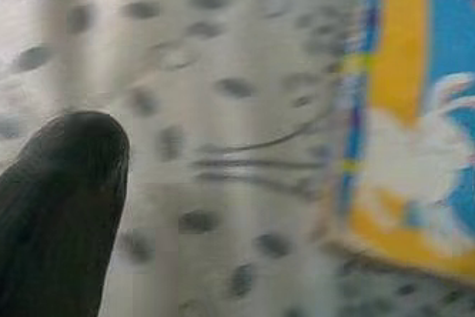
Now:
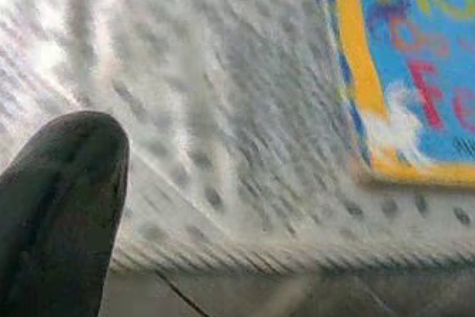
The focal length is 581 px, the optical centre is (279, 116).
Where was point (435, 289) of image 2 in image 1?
out of view
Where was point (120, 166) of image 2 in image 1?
on the gripper
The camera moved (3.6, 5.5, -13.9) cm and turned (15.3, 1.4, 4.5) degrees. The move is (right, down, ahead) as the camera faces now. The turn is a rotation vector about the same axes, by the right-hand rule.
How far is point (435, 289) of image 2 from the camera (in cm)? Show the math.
Match in image 1: out of view, so can't triangulate
Depth by eye ≈ 26.4 cm
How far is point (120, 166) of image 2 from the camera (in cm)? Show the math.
Match in image 1: it moves with the camera, so can't triangulate
Depth by eye ≈ 9.6 cm
